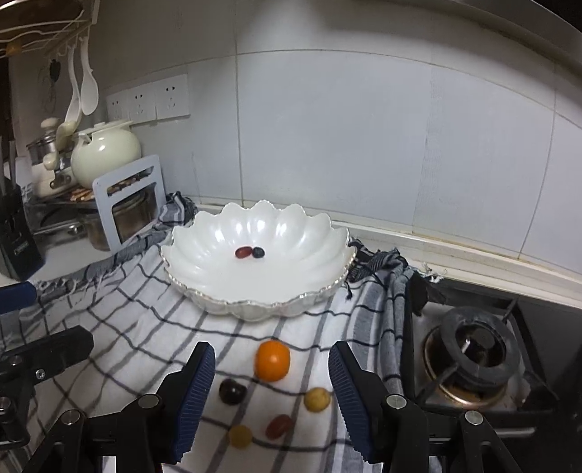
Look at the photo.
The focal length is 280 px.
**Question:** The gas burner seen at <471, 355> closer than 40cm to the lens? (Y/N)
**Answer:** Y

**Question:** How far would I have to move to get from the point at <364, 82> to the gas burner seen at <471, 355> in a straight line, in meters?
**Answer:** Somewhere around 0.422m.

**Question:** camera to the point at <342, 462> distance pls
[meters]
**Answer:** I'd say 0.177m.

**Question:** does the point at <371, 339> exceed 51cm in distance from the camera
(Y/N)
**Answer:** N

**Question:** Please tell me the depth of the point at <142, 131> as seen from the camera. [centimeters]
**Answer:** It's roughly 55.0cm from the lens.

